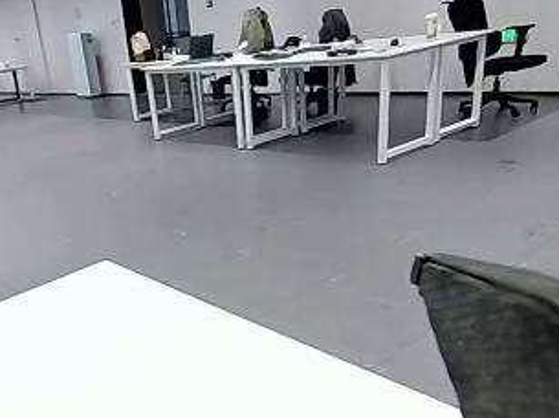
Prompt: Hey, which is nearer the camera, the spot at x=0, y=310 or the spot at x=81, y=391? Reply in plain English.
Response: The spot at x=81, y=391, I think.

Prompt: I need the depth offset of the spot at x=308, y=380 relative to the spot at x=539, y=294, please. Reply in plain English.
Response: That's about 44.3 cm.

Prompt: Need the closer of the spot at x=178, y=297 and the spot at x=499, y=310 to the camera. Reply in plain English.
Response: The spot at x=499, y=310 sits closer.

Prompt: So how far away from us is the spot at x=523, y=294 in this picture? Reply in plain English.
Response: I'd say 7.6 cm.

